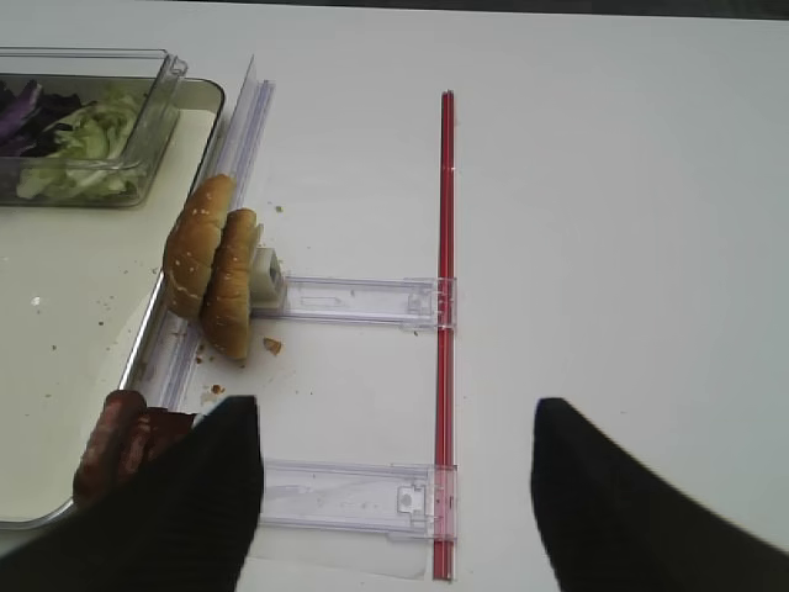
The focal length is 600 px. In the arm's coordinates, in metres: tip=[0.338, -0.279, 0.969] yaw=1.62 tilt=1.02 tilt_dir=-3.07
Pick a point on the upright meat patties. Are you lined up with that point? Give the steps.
Upright meat patties: pixel (122, 447)
Where the gripper would land if lowered straight down: below the image
Gap right in the image ≈ -0.133 m
Gap up in the image ≈ 0.061 m
Image right, in the arm's axes = (cos(yaw), sin(yaw)) = (cos(1.62), sin(1.62)) = (-0.049, 0.999)
Image up, in the arm's axes = (-sin(yaw), cos(yaw)) = (-0.999, -0.049)
Move = gap right × image right + gap up × image up = -0.133 × (-0.049, 0.999) + 0.061 × (-0.999, -0.049) = (-0.054, -0.136) m
Target = tip + move = (0.338, -0.279) + (-0.054, -0.136) = (0.284, -0.415) m
Length of the move = √((-0.054)² + (-0.136)²) = 0.146 m
Lined up (within 0.02 m)? 0.146 ≥ 0.02, so no
